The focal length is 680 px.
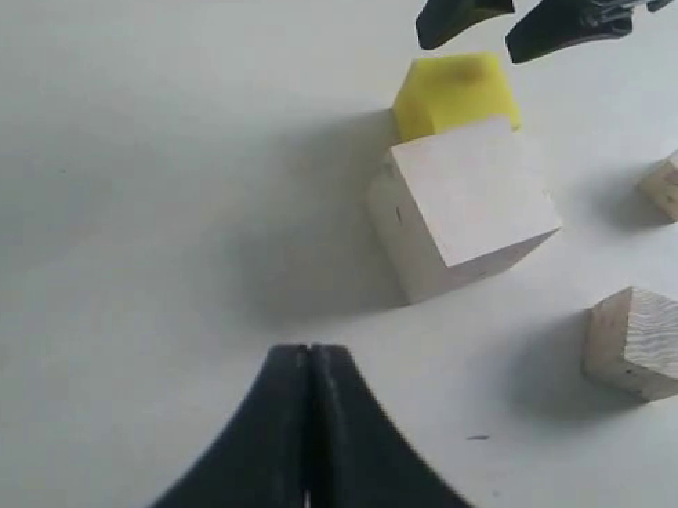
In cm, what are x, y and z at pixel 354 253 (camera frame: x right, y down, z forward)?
(1.0, -0.1, 46.4)

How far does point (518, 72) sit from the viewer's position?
543 mm

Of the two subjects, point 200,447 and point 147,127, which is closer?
point 200,447

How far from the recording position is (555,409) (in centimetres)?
45.0

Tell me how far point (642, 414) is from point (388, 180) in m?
0.224

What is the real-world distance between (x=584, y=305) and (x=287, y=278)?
0.672 feet

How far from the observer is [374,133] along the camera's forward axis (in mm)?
501

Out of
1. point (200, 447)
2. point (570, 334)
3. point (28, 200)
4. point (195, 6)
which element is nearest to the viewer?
point (200, 447)

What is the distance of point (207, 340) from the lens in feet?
1.398

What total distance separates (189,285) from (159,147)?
0.342ft

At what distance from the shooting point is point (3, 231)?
16.90 inches

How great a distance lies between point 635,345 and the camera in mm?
421

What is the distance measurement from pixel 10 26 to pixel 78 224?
169 mm

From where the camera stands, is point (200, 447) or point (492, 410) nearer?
point (200, 447)

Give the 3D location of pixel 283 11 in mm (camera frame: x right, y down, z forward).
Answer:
(-44, -192, 527)

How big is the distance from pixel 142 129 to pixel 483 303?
26.5 centimetres

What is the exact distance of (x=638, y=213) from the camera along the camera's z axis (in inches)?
20.22

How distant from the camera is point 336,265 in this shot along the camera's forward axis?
0.458m

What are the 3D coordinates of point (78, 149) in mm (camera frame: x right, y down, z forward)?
(-179, -72, 458)

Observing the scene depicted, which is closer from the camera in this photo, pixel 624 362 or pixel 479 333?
pixel 624 362

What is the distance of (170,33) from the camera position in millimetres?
502

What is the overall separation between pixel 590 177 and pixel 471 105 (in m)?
0.129

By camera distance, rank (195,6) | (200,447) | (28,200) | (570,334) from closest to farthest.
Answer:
(200,447)
(28,200)
(570,334)
(195,6)
